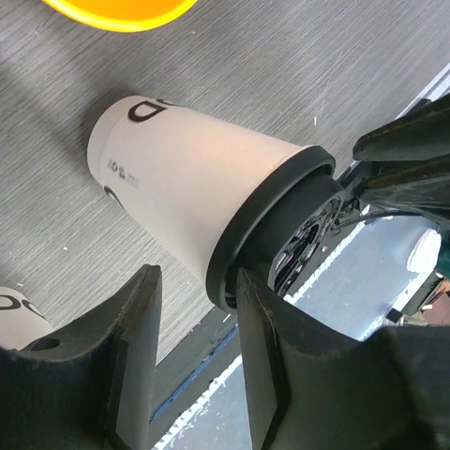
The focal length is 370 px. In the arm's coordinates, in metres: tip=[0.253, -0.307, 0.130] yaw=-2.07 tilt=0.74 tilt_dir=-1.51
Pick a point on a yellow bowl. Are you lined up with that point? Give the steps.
Yellow bowl: pixel (123, 16)
Spot straight below the gripper: (182, 260)
Gap right in the image: about 0.006 m, ignoring height (the point only appears left of the landing spot because of the viewpoint)
Gap up in the image: about 0.091 m
Image right, in the arm's axes = (cos(yaw), sin(yaw)) = (cos(-2.07), sin(-2.07)) = (-0.479, -0.878)
Image up, in the arm's axes = (-sin(yaw), cos(yaw)) = (0.878, -0.479)
Move = gap right * image right + gap up * image up = 0.006 * (-0.479, -0.878) + 0.091 * (0.878, -0.479) = (0.077, -0.049) m
New position = tip + move = (0.253, -0.307) + (0.077, -0.049) = (0.330, -0.356) m
Length of the move = sqrt(0.077^2 + (-0.049)^2) = 0.091 m
Lined up (within 0.02 m)? 0.091 >= 0.02, so no
